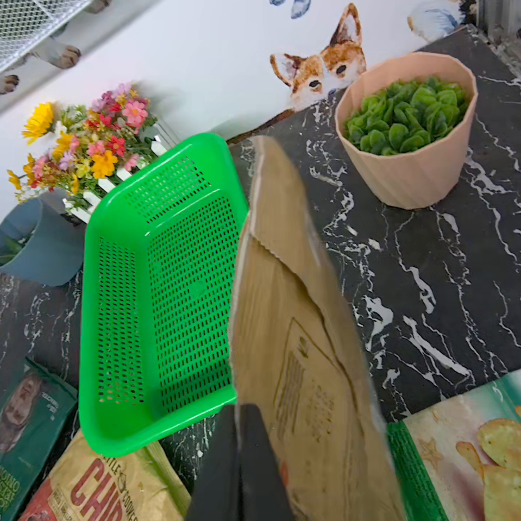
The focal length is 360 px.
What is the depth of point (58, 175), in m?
0.593
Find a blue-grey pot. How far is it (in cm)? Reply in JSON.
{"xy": [48, 262], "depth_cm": 66.3}
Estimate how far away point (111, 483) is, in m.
0.458
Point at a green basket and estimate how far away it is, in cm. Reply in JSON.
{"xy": [164, 228], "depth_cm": 65.4}
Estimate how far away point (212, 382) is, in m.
0.470
